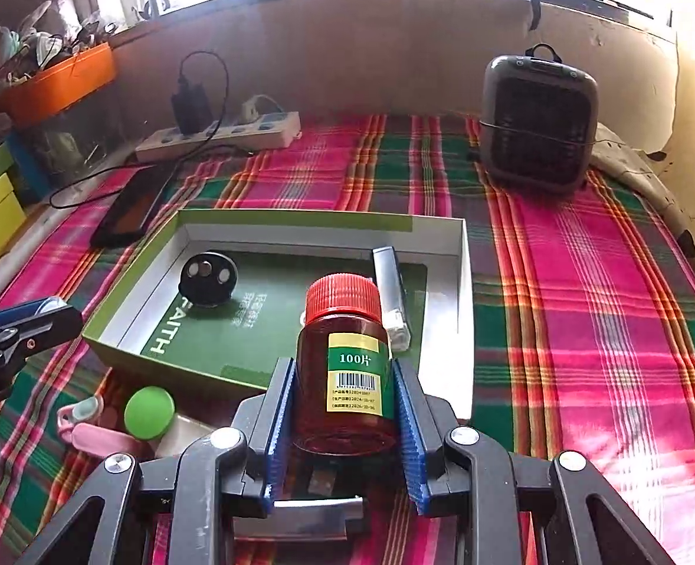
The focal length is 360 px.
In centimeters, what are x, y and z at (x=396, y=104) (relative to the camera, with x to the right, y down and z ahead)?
(7.2, -26.1, 48.5)

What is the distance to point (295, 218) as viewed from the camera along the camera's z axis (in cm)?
27.5

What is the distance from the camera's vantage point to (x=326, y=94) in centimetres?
49.2

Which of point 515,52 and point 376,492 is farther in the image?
point 515,52

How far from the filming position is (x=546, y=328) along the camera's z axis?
0.716ft

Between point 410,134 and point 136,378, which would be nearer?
point 136,378

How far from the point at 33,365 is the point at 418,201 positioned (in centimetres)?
38.6

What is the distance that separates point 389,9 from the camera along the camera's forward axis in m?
0.386

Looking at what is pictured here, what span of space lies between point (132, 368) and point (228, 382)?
0.283 ft

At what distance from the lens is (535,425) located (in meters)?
0.173

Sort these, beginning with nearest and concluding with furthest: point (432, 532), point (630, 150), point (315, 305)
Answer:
point (315, 305) < point (432, 532) < point (630, 150)

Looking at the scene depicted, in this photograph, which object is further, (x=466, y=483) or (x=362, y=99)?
(x=362, y=99)

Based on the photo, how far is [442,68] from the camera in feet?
1.413

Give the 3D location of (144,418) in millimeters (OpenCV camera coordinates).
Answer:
(-109, 74, 164)

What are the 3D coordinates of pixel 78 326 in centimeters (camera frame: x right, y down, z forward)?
(-14.6, 2.5, 15.7)

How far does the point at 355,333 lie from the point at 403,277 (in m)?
0.155

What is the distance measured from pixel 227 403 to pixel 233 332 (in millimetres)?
57

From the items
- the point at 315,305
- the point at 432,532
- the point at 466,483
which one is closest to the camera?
the point at 466,483

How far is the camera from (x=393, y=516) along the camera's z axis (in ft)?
0.494

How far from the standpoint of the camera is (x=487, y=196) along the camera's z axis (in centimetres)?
32.6

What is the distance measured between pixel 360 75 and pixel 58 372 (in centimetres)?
51.2

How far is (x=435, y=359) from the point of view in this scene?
210 millimetres

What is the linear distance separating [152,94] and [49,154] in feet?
0.723
